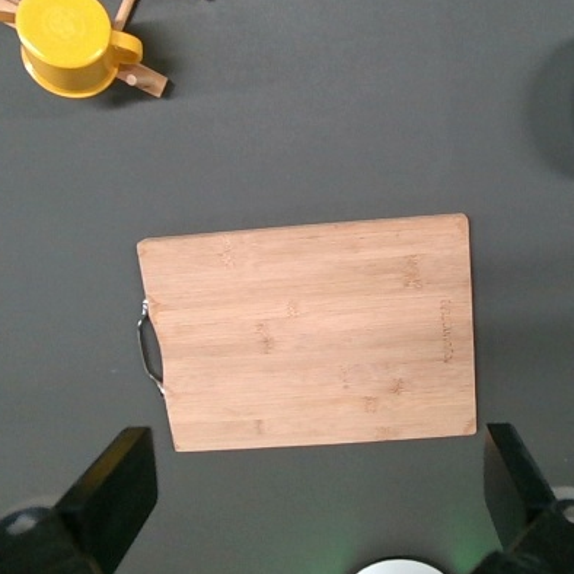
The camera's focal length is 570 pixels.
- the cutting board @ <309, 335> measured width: 32.3 cm
